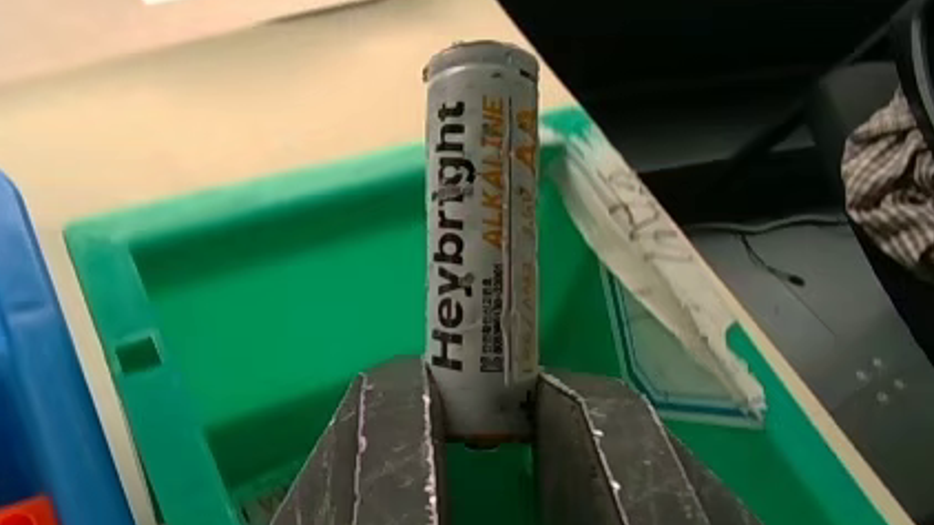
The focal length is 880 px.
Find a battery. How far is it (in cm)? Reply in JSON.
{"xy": [479, 240], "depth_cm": 10.3}
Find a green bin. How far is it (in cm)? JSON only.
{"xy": [277, 315], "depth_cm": 19.8}
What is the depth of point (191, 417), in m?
0.155
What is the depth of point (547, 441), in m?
0.096
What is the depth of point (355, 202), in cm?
19.4
